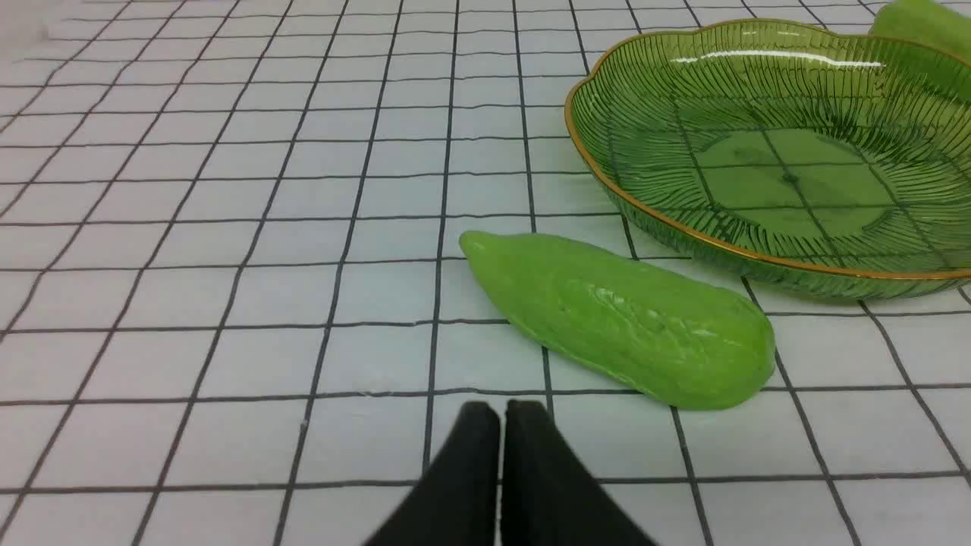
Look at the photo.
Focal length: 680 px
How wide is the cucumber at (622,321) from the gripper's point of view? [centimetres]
5
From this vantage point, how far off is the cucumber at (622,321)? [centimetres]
25
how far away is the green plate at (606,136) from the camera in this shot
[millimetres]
391
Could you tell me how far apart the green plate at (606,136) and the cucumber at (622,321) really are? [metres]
0.17
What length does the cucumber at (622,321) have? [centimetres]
12
